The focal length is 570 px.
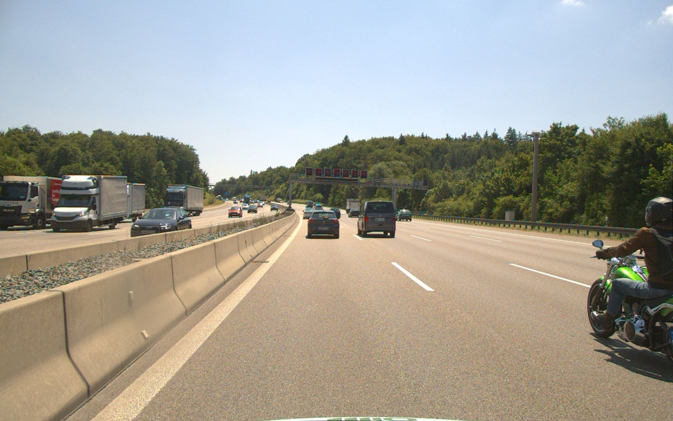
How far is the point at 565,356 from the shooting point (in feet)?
19.8

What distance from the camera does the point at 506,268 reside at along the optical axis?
15074 mm

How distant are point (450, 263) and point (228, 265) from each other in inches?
266

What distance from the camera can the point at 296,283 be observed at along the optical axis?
11.7 m

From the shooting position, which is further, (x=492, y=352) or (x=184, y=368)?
(x=492, y=352)

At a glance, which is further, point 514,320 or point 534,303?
point 534,303

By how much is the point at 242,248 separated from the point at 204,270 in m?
5.36

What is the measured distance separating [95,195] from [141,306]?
31134 mm

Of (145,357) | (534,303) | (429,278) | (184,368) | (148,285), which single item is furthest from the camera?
(429,278)

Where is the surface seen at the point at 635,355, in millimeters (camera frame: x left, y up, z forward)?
(-3132, -1508, 6035)

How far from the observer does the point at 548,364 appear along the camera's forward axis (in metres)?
5.63

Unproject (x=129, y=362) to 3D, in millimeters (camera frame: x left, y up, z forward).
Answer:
(2037, -1420, 5426)

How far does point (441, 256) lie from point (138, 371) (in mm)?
14164

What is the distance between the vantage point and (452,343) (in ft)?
21.3

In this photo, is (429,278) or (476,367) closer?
(476,367)

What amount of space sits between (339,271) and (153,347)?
8.11 m

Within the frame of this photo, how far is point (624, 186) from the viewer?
138 ft

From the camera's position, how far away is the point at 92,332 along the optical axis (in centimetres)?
490

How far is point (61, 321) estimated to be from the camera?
4.39m

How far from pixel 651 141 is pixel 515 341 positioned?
133ft

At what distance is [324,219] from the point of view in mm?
28189

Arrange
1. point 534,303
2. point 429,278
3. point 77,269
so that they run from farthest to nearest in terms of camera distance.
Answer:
1. point 429,278
2. point 534,303
3. point 77,269

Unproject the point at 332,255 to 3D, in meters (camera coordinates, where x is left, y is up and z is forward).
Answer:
(0.30, -1.51, 18.63)
